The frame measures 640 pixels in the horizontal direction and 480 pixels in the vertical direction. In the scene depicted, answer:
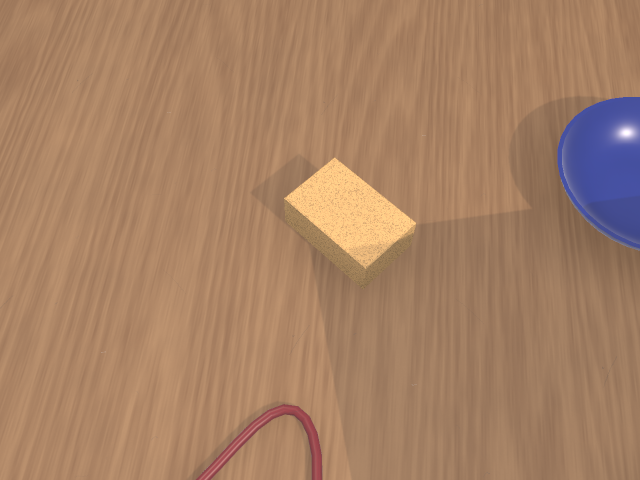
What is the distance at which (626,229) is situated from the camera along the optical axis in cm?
48.0

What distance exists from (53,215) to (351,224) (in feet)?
0.676

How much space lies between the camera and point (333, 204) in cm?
45.7

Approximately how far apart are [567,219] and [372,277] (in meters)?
0.145

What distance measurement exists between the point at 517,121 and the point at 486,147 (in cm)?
3.6

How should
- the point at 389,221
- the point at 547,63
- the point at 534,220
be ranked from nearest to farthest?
the point at 389,221 < the point at 534,220 < the point at 547,63

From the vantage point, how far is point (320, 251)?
18.57 inches

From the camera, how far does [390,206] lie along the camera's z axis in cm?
45.6

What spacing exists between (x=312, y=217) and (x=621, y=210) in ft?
0.707

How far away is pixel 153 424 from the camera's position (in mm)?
415

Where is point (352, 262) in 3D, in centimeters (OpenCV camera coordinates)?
(2.0, 1.4, 44.3)

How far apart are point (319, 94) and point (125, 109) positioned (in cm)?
14.7

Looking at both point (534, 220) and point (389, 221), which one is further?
point (534, 220)

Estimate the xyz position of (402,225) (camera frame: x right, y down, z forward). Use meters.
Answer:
(0.052, -0.009, 0.449)

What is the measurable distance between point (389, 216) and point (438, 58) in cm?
17.7

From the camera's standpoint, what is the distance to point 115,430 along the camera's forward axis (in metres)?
0.413

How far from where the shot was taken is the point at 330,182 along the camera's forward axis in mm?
465

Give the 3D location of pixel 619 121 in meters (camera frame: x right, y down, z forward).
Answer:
(0.215, -0.085, 0.509)

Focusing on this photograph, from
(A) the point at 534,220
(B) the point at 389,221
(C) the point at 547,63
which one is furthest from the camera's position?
(C) the point at 547,63

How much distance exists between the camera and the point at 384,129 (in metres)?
0.526

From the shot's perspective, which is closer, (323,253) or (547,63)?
(323,253)

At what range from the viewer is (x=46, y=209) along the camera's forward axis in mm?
488
